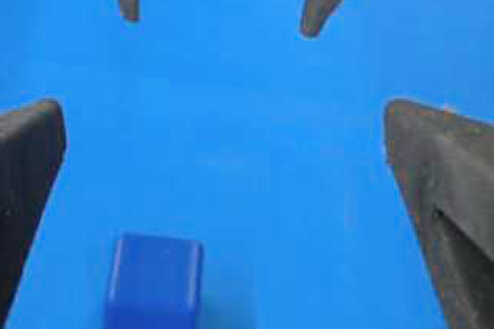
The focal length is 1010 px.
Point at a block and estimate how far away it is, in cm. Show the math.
Location: (153, 293)
Opposite edges: (108, 293), (200, 303)
Span in the image = √((200 - 108)² + (303 - 293)²) = 93 px
Real span ≈ 3.9 cm
Distance = focal length × real span / span in the image = 1010 × 3.9 / 93 = 42.4 cm
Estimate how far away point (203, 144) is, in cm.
56.6
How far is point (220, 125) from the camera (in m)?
0.58
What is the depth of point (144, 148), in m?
0.56
